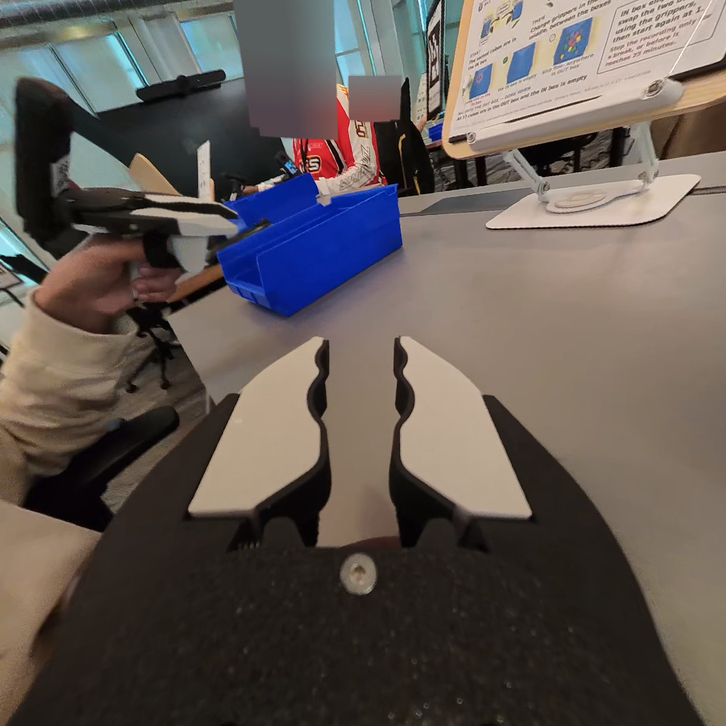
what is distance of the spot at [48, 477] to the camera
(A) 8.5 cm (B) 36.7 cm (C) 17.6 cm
(B)
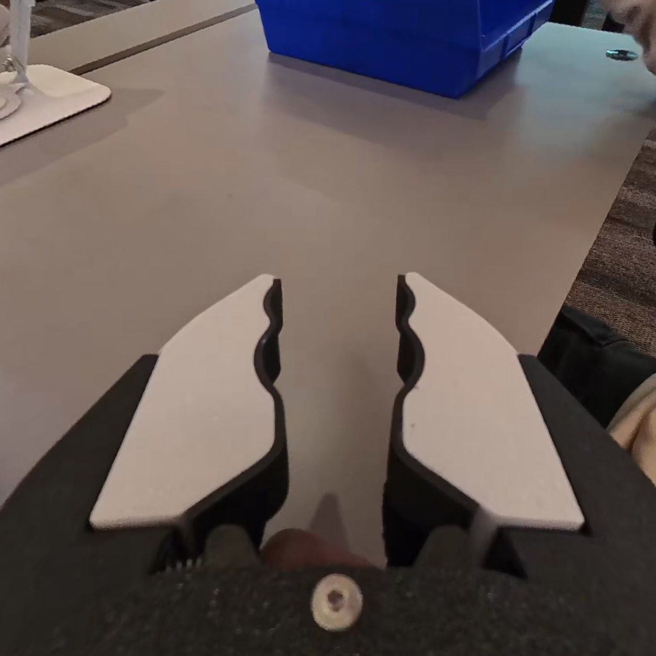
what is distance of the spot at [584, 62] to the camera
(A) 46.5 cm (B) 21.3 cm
(A)
